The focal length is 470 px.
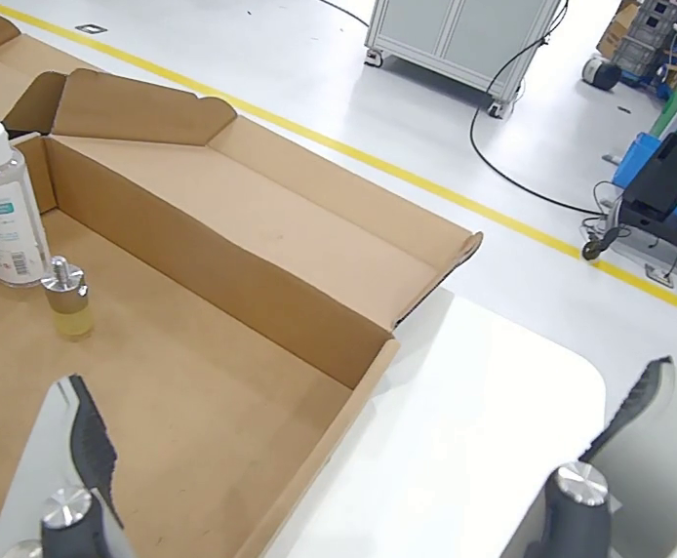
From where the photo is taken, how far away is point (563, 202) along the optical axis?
2.17m

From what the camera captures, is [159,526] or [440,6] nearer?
[159,526]

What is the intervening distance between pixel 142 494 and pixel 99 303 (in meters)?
0.16

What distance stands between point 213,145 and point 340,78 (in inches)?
90.98

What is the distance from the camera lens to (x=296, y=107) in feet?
7.35

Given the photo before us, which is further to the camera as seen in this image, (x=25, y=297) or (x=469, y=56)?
(x=469, y=56)

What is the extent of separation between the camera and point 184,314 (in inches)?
14.47

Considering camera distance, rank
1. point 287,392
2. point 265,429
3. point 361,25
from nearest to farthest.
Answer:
point 265,429 < point 287,392 < point 361,25

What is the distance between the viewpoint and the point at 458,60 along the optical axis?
2.63m

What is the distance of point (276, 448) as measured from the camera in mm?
299

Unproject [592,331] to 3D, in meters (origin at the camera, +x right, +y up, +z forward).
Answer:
(0.830, -0.170, 1.505)

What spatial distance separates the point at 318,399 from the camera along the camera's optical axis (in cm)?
33.7

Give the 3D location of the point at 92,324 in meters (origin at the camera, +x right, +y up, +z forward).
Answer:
(-0.183, -0.034, 0.340)

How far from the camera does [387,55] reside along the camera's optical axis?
3.10 m

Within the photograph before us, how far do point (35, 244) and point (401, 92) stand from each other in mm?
2656

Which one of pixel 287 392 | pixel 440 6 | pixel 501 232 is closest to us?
pixel 287 392

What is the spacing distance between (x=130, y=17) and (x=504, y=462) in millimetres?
3029

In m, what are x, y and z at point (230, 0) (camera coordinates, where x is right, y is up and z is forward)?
(-0.737, 1.847, 3.340)

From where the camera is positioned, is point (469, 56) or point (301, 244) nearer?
point (301, 244)

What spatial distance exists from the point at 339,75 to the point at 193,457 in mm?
2712

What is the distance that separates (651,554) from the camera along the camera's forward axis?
0.08 m

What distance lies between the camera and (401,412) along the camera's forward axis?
341mm

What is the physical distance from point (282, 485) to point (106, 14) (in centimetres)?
300.3
